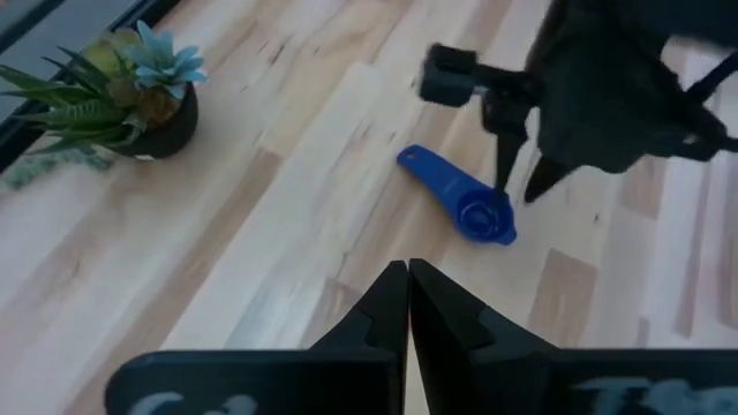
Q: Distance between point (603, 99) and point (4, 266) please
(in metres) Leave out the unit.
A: 0.455
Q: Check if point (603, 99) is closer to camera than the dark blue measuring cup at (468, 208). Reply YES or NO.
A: YES.
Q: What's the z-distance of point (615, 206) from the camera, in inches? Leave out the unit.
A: 14.6
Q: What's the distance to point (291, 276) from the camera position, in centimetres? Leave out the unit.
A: 32.6
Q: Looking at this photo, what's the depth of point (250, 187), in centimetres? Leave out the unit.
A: 35.7
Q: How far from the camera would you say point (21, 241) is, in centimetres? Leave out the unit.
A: 32.4
